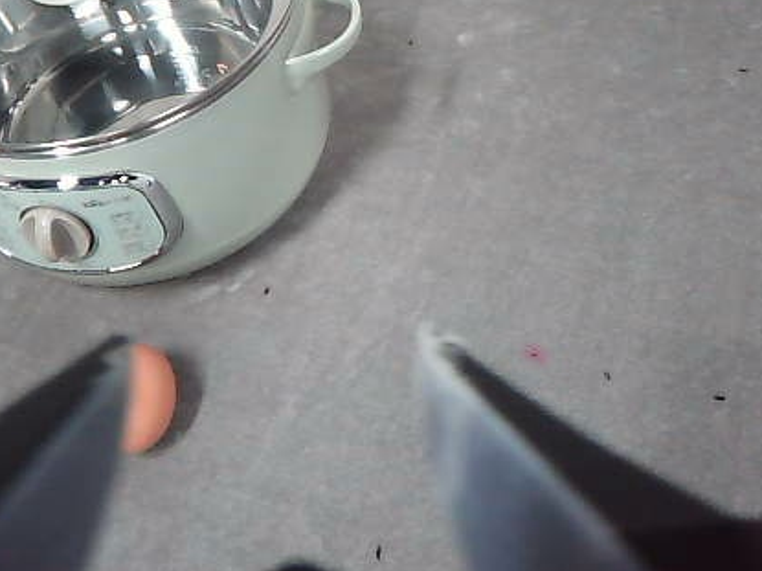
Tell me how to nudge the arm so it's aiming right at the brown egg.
7.1 cm left / 18.5 cm down
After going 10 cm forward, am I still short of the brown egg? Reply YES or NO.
YES
